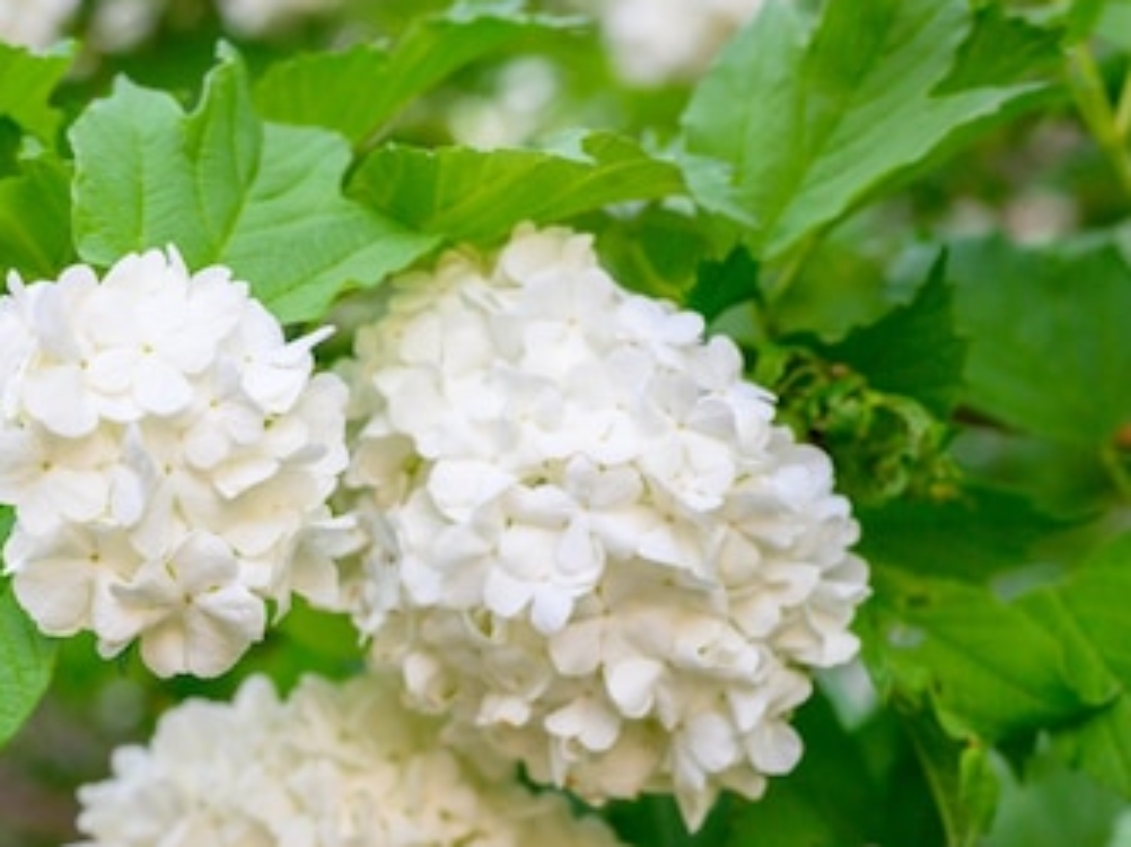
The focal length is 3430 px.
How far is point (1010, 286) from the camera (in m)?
0.544
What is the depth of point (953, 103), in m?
0.455
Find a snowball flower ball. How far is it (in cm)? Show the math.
Location: (590, 530)
Edge pixels: (414, 279), (766, 774)
Size in the image = √((766 - 414)² + (774 - 279)²) = 607 px
Physical size ≈ 7.6 cm
Distance = focal length · physical size / size in the image = 3430 · 7.6 / 607 = 42.9 cm
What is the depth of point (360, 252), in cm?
43.5
